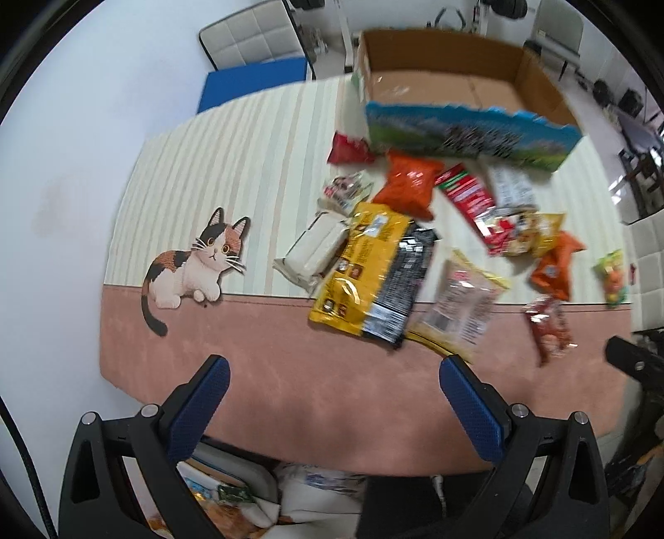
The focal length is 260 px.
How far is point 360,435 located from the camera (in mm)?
287

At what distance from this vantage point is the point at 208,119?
1.559ft

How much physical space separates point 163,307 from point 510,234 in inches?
22.54

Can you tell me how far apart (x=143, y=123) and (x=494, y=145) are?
2.924 ft

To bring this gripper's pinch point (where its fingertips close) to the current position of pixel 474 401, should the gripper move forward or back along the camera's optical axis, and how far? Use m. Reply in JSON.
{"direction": "back", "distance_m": 0.053}

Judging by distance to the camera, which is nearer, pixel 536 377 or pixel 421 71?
pixel 536 377

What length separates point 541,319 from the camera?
260 millimetres

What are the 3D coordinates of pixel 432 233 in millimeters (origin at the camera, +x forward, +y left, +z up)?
(307, -121, 50)

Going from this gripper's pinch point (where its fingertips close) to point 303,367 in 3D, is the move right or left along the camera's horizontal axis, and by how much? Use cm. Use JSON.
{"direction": "left", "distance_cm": 4.4}

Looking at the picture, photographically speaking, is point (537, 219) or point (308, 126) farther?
point (308, 126)

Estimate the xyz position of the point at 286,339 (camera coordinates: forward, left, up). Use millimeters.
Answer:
(332, 66, -89)

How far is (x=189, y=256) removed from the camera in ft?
1.302

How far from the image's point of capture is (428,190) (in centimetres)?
31.4

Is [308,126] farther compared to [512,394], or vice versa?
[308,126]

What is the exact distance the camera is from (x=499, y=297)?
0.284 m

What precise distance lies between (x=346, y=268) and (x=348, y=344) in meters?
0.095

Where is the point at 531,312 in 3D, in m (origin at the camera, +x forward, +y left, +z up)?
(0.268, -0.260, -0.053)

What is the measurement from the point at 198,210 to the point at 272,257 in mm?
196

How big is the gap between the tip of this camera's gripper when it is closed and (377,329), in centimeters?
17.8

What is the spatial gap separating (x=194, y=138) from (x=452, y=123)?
1.764ft

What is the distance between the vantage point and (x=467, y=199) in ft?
1.019

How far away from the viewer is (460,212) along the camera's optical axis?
0.315m

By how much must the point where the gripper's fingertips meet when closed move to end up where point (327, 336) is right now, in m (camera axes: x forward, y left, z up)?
(0.191, 0.012, -0.046)

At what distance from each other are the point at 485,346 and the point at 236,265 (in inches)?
14.55

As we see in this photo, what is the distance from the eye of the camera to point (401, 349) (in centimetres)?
30.0
